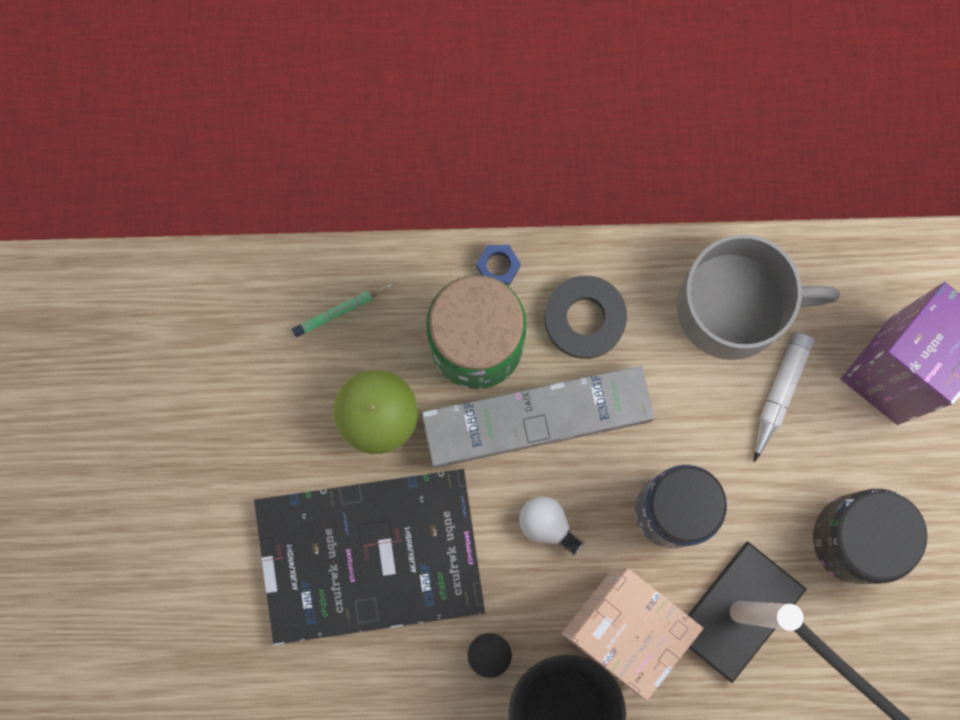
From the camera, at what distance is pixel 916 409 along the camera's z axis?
4.989 ft

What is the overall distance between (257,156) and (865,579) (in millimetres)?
1141

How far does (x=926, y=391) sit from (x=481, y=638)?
40.8 cm

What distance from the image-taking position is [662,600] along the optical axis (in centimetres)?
142.2

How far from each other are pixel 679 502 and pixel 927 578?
10.27 inches

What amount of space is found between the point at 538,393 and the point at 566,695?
24.9cm

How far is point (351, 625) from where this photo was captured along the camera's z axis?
1589mm

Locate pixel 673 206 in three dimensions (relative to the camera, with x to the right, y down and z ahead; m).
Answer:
(0.239, -0.189, 2.394)

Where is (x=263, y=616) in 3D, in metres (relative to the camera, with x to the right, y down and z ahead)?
(-0.179, 0.212, 1.602)

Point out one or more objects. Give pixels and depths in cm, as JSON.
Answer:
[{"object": "ball", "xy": [489, 655], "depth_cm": 156.1}, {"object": "jar", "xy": [681, 507], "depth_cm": 148.0}]

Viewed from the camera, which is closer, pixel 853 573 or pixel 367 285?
pixel 853 573

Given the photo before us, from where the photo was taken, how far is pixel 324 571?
159.4 centimetres

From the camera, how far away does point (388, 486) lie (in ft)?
5.256

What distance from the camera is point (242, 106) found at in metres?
2.410

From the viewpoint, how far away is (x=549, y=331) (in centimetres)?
160.9

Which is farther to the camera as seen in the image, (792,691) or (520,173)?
(520,173)

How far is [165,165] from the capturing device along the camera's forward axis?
2401mm

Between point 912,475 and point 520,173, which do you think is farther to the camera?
point 520,173
